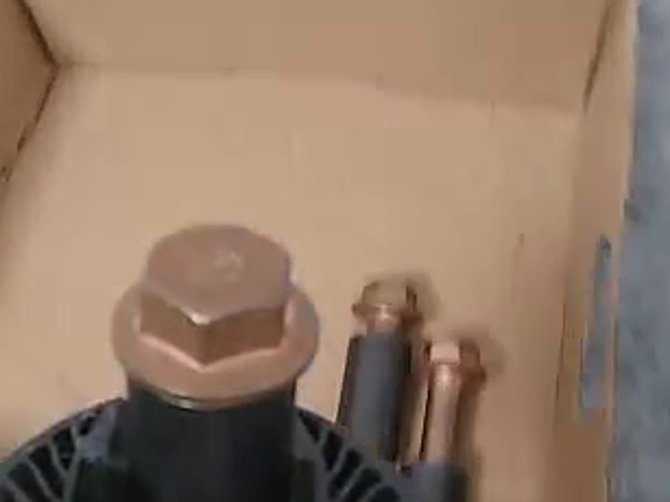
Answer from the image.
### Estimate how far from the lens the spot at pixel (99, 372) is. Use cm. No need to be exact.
I'd say 30 cm.

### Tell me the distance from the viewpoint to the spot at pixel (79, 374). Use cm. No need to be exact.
The depth is 30 cm.

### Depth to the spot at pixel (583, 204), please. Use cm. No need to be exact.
Estimated at 31 cm.

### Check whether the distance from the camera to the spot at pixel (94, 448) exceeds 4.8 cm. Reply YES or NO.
YES

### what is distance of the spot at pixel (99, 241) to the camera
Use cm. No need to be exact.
Roughly 32 cm.

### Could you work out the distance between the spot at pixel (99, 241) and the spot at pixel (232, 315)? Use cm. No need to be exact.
About 23 cm apart.

